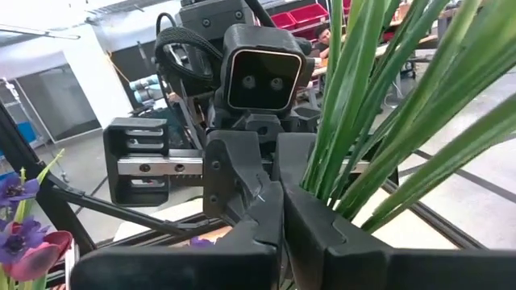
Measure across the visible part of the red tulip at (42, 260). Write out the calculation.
Actual size ≈ 2.2 cm
Edge pixels: (34, 248), (49, 269)
Size in pixels = sqrt((49 - 34)^2 + (269 - 248)^2) = 26 px
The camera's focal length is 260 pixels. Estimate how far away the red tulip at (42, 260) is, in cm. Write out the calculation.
Depth = focal length * actual size / size in pixels = 260 * 2.2 / 26 = 22.0 cm
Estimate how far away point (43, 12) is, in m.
3.967
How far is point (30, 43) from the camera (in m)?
4.037
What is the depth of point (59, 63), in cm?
420.0
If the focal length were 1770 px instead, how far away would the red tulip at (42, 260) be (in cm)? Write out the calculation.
Depth = focal length * actual size / size in pixels = 1770 * 2.2 / 26 = 149.8 cm
